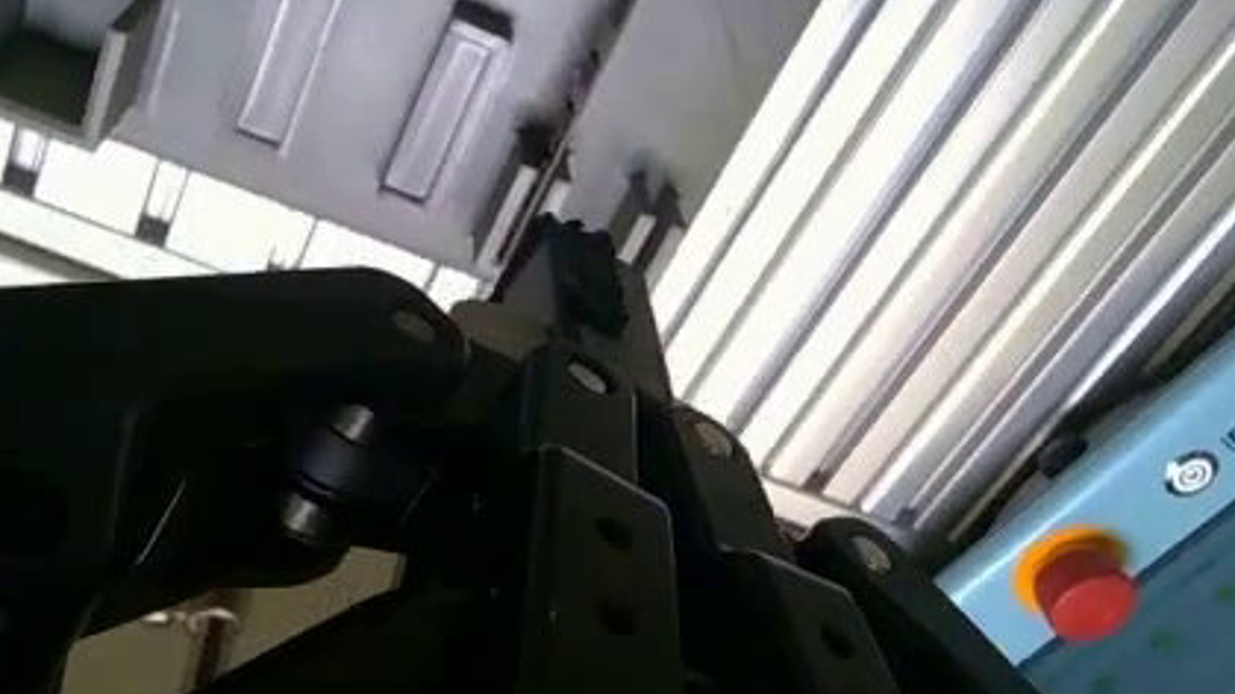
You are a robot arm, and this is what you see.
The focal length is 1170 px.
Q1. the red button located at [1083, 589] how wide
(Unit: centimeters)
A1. approximately 2.7 centimetres

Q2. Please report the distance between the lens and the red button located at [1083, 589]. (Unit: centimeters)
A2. approximately 36.2 centimetres

